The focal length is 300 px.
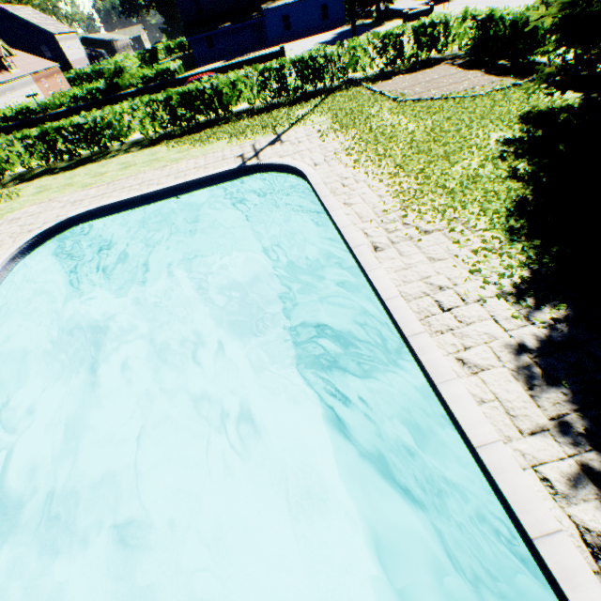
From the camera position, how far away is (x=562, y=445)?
3293 mm

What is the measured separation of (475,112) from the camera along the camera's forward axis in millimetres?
10172

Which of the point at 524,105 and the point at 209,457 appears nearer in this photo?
the point at 209,457

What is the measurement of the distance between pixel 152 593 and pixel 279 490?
251cm

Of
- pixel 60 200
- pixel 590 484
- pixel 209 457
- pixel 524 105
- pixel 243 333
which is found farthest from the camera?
pixel 60 200

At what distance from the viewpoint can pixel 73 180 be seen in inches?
547

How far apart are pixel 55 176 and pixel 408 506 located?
19825 mm

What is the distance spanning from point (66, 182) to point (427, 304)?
16699 millimetres

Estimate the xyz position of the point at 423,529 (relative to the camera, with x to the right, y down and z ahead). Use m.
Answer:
(2.01, 3.72, 4.89)

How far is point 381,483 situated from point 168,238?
1134 centimetres

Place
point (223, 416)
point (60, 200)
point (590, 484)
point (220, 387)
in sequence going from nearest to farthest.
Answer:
point (590, 484), point (223, 416), point (220, 387), point (60, 200)

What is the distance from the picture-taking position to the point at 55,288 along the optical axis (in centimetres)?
1091

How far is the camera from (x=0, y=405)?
26.2ft

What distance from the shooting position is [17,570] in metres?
5.64

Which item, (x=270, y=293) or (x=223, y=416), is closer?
(x=223, y=416)

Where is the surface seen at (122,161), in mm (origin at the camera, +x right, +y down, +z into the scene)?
(-8601, -6694, 14523)

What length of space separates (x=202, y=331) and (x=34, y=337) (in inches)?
213

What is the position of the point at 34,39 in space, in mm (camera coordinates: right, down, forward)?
(-42220, -41327, 47656)

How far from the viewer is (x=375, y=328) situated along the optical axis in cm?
662

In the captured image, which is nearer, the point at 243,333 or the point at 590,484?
the point at 590,484

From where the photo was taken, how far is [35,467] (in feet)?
23.5

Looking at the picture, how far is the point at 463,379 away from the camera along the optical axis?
400cm

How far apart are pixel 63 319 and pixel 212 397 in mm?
7519
